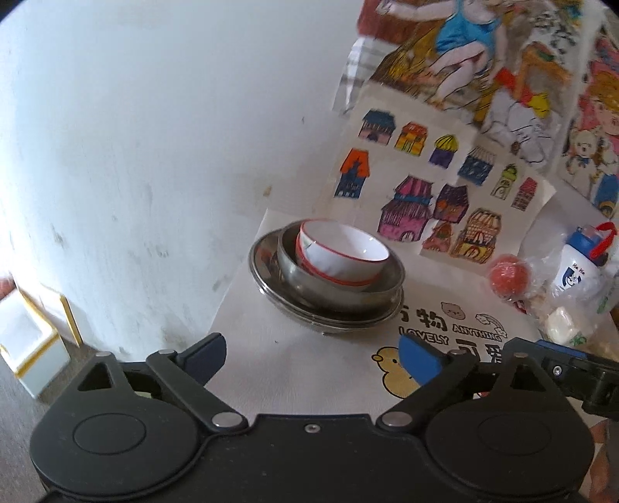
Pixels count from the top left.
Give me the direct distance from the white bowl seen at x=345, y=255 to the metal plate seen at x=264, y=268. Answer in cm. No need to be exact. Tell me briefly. Somewhere around 8 centimeters.
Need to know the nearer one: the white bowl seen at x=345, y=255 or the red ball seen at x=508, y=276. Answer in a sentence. The white bowl is nearer.
